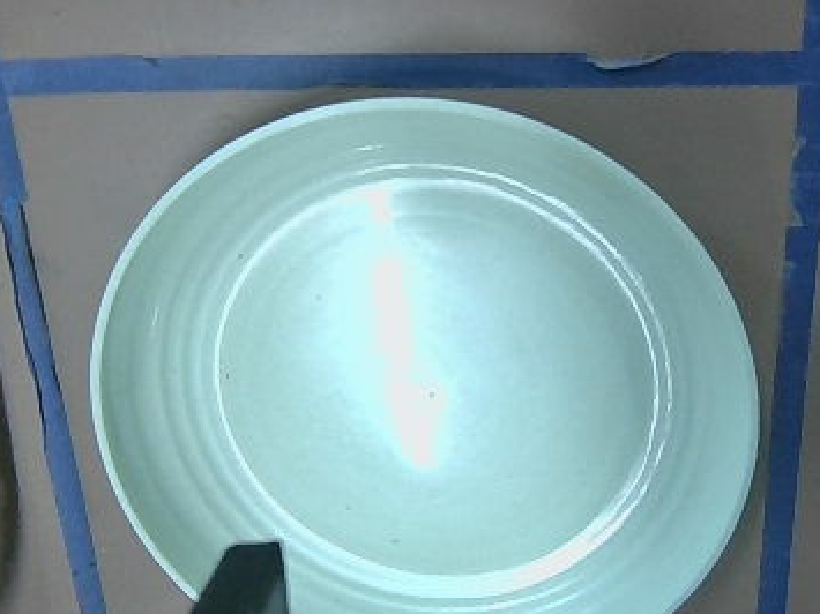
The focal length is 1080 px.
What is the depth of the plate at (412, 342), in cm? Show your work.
Actual span ≈ 19.5 cm
Edge pixels: (149, 215), (706, 574)
Apparent span = √((706 − 149)² + (574 − 215)²) = 663 px
Depth = focal length × actual span / apparent span = 1080 × 19.5 / 663 = 31.8 cm
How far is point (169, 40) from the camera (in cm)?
30.4
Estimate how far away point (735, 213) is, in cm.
31.3
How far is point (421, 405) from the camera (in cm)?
33.7
